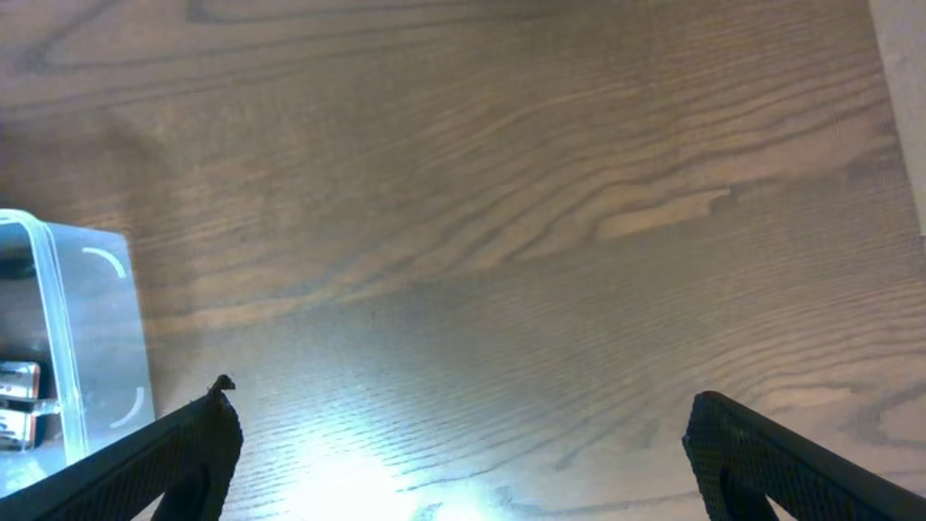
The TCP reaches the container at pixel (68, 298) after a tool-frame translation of 10in to the left, 3in down and 7in forward.
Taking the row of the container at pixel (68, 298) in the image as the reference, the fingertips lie below it.
